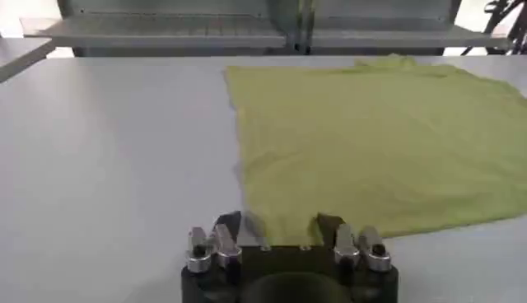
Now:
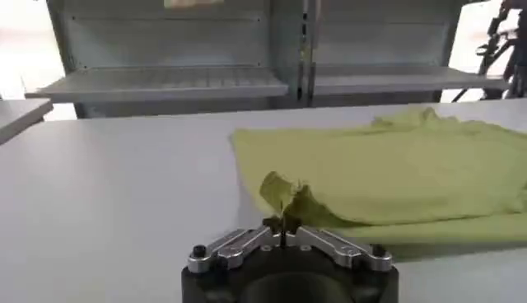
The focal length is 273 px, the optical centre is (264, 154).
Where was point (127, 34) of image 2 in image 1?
out of view
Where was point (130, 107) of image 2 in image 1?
[129, 55]
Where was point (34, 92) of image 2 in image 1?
[33, 34]
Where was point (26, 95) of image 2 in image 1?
[25, 36]
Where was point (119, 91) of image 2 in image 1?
[118, 37]
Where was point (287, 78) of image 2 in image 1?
[286, 30]
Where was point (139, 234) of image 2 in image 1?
[141, 148]
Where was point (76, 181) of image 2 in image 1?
[85, 109]
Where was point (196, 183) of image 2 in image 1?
[190, 114]
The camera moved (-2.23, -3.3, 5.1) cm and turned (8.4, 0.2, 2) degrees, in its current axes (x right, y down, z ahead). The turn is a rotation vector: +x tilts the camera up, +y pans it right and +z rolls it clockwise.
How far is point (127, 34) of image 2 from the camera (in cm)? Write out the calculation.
Match in image 1: out of view, so can't triangulate
Depth ≈ 118.6 cm
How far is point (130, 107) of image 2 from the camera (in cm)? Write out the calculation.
Match in image 1: (129, 55)
Lens distortion: small
Corrected for the turn = (129, 55) rotated by (-8.4, -0.2, -2) degrees = (131, 103)
Parallax in y = 103 - 107 = -4 px, too small to triangulate
Depth ≈ 129.2 cm
